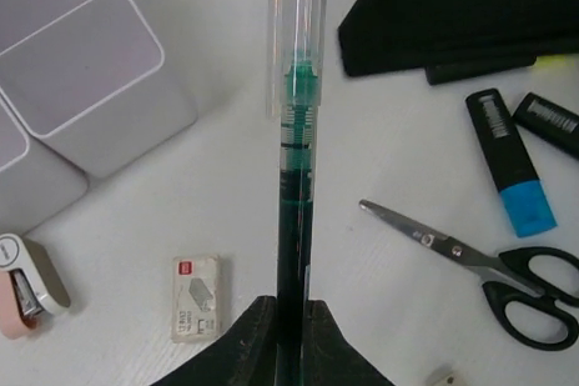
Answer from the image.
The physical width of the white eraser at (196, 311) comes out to 28 millimeters.
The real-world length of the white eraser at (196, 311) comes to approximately 54 millimeters.
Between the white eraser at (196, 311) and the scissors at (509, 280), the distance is 197 millimeters.
